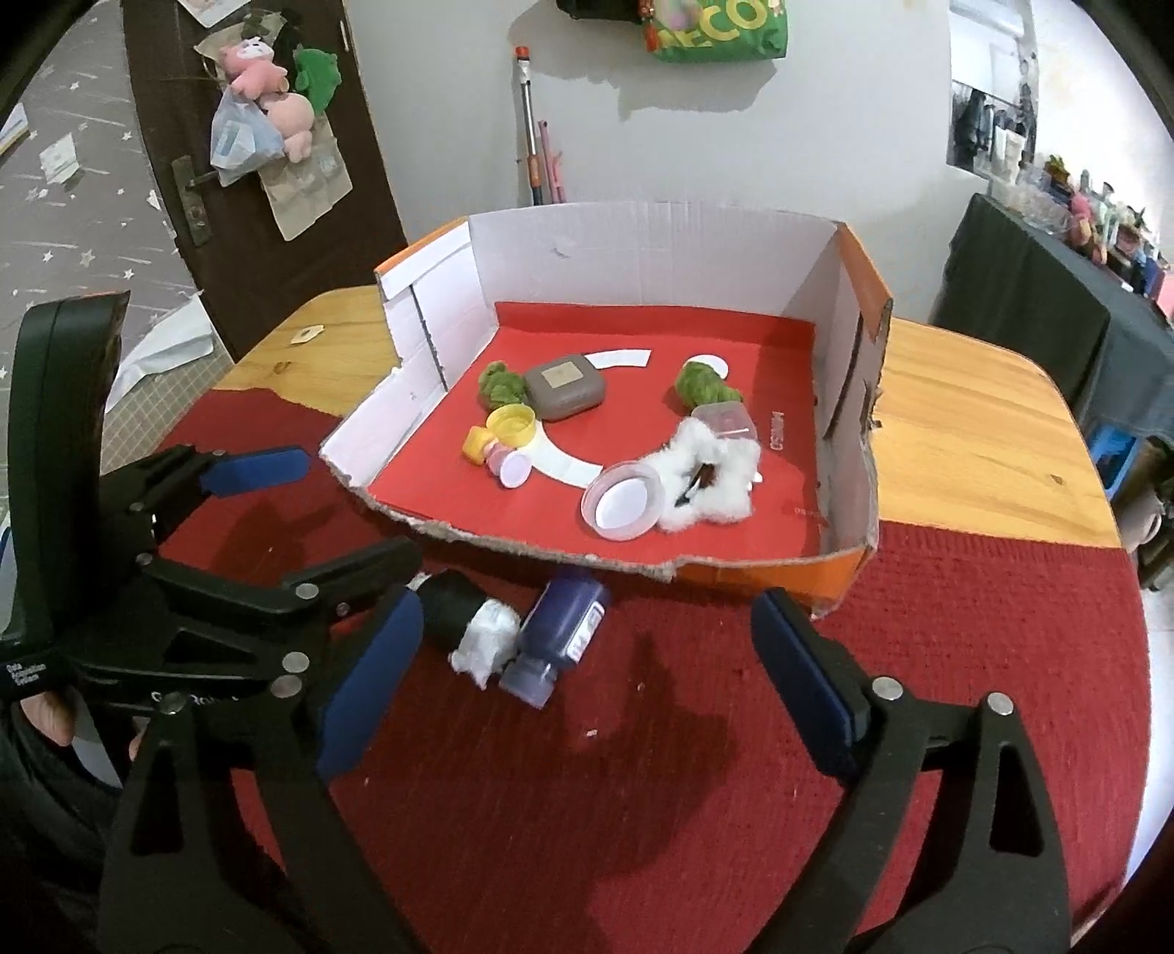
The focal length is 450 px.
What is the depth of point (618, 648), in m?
0.184
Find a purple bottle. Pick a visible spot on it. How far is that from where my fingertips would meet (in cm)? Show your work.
Where the fingertips would meet: pixel (588, 593), depth ≈ 12.9 cm
Purple bottle: pixel (572, 604), depth ≈ 17.5 cm
Ahead = object depth − fingertip depth = 17.5 − 12.9 = 4.6 cm
Right of the fingertips ≈ -0.6 cm
Down from the fingertips ≈ 1.7 cm
Straight-line distance = √(ahead² + right² + down²) = √(4.6² + (-0.6)² + 1.7²) = 4.9 cm
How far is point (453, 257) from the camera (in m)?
0.305
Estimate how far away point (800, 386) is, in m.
0.274
